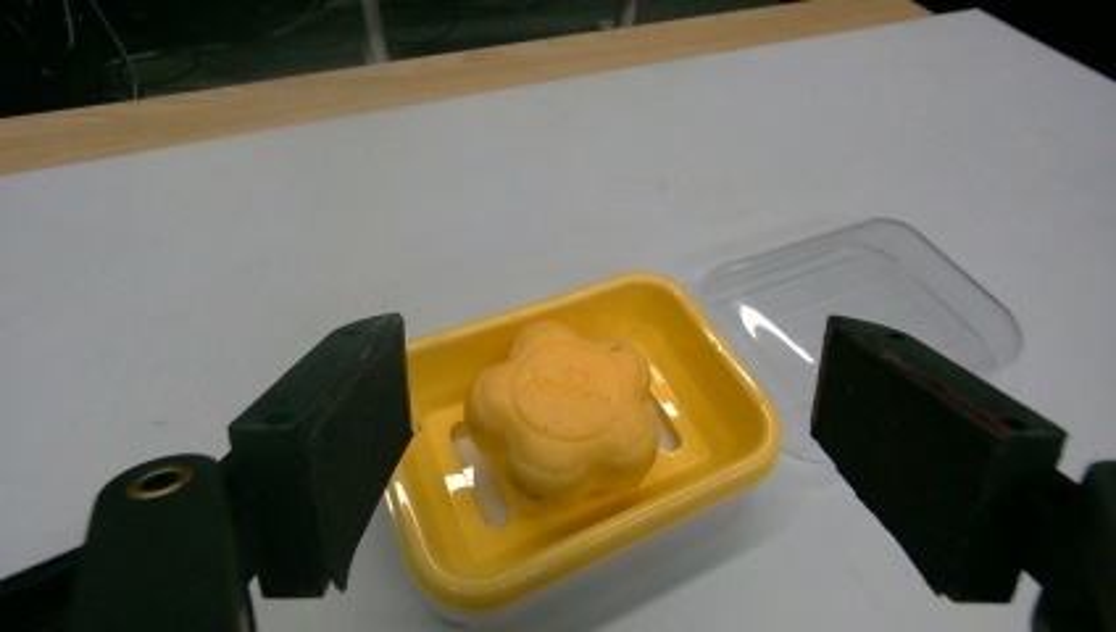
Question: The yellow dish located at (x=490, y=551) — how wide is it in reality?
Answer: 8.9 centimeters

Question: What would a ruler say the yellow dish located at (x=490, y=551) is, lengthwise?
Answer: 12.8 centimeters

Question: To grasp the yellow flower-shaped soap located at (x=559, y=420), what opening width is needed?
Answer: 6.0 centimeters

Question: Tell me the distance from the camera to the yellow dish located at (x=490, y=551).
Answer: 18.9 centimeters

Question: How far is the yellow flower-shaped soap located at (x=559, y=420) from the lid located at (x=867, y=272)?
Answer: 20.7 centimeters

